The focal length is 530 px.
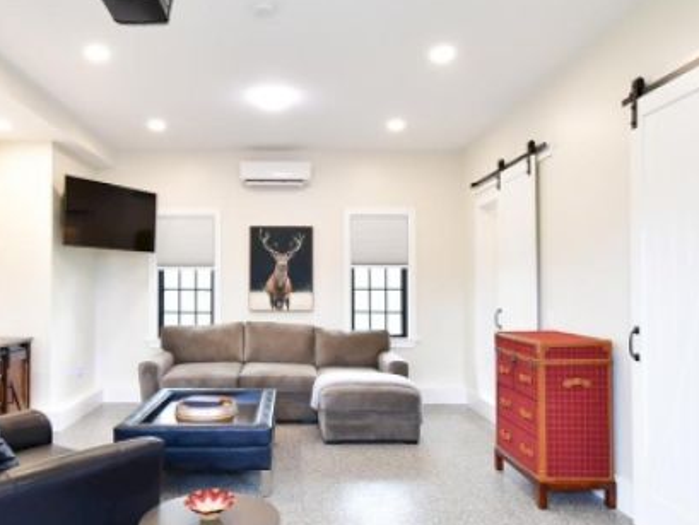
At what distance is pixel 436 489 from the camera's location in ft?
11.6

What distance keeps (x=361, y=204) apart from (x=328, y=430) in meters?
2.77

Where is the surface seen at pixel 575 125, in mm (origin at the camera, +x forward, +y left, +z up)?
(3881, -1529, 936)

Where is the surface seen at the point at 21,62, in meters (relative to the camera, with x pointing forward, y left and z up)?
(3.54, 2.32, 1.42)

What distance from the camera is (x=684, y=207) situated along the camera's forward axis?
109 inches

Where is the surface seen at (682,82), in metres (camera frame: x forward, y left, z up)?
(2.81, -1.60, 0.87)

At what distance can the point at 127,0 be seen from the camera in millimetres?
2174

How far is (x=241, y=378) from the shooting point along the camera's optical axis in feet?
16.2

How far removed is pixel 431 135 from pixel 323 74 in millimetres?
1981

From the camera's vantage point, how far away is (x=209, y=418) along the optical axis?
10.9 ft

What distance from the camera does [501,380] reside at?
12.7 ft

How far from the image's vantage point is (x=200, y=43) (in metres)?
3.43

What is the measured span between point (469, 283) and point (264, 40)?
375 centimetres

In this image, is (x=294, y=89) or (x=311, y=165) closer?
(x=294, y=89)

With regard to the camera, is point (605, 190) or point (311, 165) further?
point (311, 165)

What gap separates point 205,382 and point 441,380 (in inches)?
110

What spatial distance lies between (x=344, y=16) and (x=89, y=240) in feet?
10.8

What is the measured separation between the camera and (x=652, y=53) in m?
3.16

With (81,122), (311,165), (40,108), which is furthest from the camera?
(311,165)

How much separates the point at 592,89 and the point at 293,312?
3.67 m

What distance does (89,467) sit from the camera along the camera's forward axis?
2.01m

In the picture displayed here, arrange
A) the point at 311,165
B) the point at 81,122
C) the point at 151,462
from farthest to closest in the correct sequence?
the point at 311,165
the point at 81,122
the point at 151,462

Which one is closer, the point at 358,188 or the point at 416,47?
the point at 416,47
